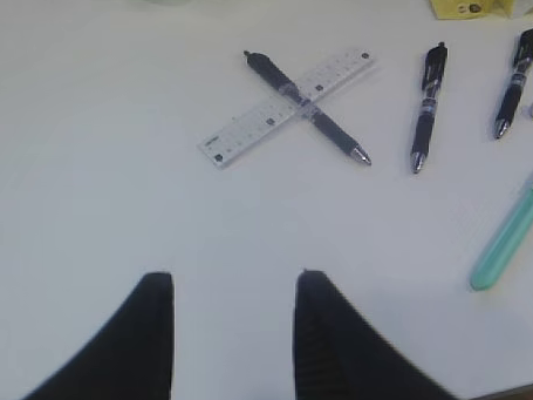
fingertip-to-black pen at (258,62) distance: 14.7 inches
